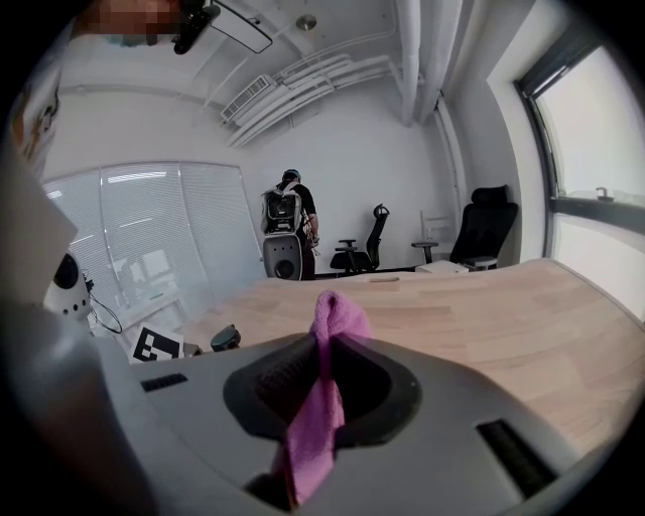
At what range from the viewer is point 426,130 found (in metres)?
1.336

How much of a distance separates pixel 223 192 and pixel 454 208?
3.274m

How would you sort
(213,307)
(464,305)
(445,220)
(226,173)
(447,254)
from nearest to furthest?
1. (464,305)
2. (213,307)
3. (447,254)
4. (445,220)
5. (226,173)

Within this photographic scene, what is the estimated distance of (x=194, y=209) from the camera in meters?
1.661

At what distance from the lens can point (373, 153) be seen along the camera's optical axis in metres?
1.708

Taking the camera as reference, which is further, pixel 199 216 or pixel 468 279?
pixel 199 216

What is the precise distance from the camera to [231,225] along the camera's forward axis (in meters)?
2.185

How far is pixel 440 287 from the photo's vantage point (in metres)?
0.361

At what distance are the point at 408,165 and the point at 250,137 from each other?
2.470m

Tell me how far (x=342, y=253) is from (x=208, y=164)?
2.460 m

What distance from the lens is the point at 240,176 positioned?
2.306 m

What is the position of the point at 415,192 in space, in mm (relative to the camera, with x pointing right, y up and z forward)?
(1110, 817, 1657)

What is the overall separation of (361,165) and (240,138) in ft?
6.683

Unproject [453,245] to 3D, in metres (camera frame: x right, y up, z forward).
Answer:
(1.517, 0.158, 1.519)

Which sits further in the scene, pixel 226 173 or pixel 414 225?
pixel 226 173

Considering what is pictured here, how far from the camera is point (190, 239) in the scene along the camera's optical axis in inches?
64.19

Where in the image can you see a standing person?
(287, 232)

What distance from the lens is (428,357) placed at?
2.54 inches
